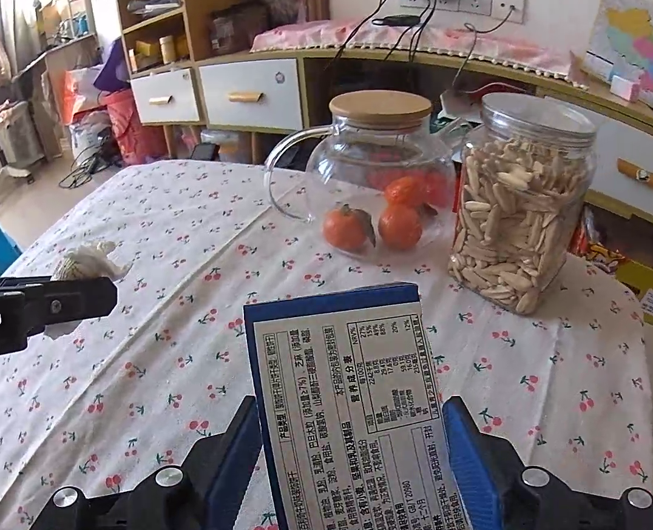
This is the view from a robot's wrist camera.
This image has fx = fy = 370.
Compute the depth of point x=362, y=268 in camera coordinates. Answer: 32.0 cm
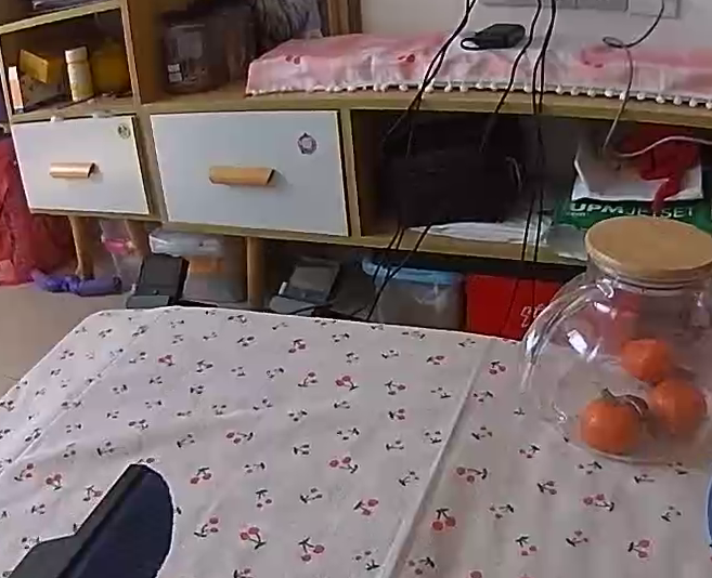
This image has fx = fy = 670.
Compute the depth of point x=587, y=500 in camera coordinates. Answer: 36.3 cm
